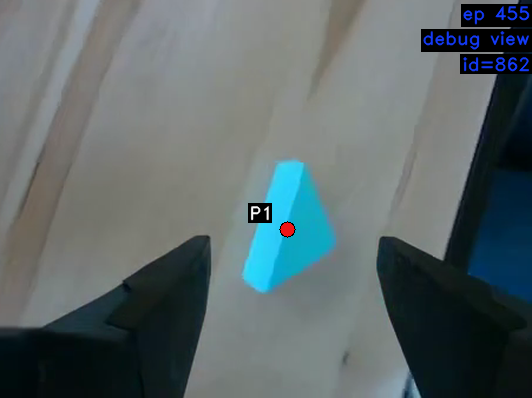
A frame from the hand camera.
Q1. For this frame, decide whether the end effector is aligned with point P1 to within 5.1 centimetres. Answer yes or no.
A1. Yes.

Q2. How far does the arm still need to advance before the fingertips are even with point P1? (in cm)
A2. About 6.2 centimetres.

